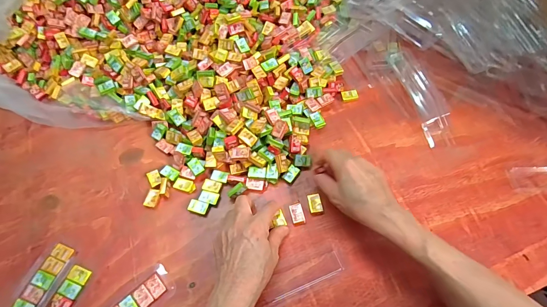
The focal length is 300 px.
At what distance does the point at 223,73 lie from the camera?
0.480m

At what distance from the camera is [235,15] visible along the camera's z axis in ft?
1.733

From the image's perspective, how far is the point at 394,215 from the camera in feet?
1.079

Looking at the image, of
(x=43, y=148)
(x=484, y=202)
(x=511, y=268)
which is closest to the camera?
(x=511, y=268)

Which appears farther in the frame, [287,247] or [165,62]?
[165,62]

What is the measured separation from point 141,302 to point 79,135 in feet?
0.945

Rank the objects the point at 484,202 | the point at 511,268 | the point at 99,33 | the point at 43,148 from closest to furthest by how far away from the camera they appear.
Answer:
the point at 511,268
the point at 484,202
the point at 43,148
the point at 99,33

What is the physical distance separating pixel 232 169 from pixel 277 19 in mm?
290

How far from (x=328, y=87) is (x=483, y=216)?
288 millimetres

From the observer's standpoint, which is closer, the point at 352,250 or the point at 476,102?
the point at 352,250

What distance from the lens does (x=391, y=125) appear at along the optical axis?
0.479 m

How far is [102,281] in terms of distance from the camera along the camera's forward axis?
378 mm

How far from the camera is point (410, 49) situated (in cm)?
52.7

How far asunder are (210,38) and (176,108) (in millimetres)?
136

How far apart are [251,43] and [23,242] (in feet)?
1.448

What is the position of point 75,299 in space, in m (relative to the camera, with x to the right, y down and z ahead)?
(-0.236, 0.174, 0.363)

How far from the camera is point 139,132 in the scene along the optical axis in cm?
48.6

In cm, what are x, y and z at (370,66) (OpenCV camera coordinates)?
(16.7, -14.9, 52.3)

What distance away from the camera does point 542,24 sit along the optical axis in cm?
48.7

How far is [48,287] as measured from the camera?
0.370 meters

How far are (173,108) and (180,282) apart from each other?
25.1 centimetres

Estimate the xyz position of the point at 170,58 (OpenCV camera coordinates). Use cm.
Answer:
(-17.3, -16.0, 51.2)

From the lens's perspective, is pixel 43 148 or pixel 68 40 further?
pixel 68 40
